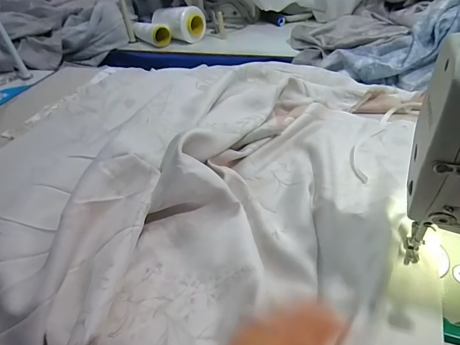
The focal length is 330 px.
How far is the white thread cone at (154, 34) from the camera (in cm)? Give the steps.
Opposite edges: (134, 33), (171, 36)
Actual size: about 11.0 cm
Apparent size = sqrt((171 - 134)^2 + (36 - 33)^2) = 37 px
Depth = focal length * actual size / apparent size = 330 * 11.0 / 37 = 98.1 cm
